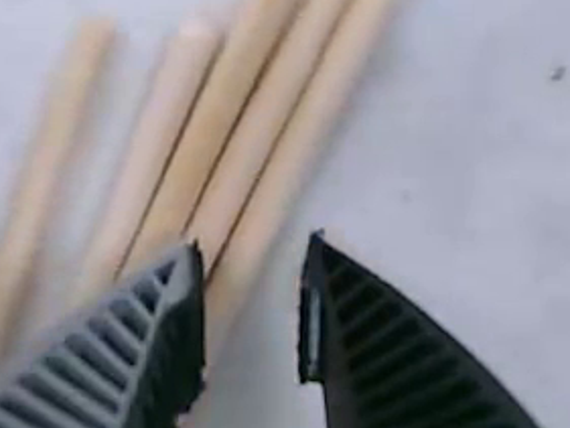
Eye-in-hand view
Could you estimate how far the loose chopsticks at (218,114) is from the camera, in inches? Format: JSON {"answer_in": 5.1}
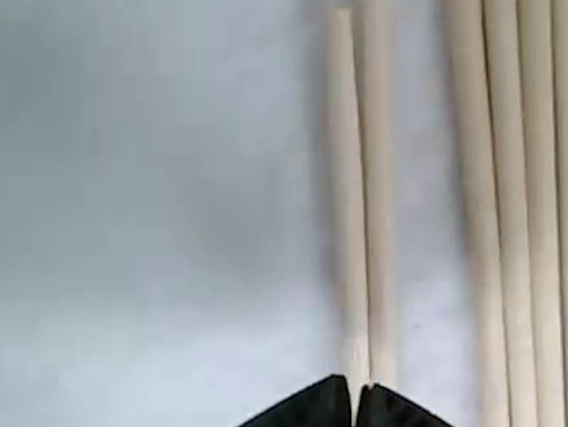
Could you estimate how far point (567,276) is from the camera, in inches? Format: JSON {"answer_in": 5.8}
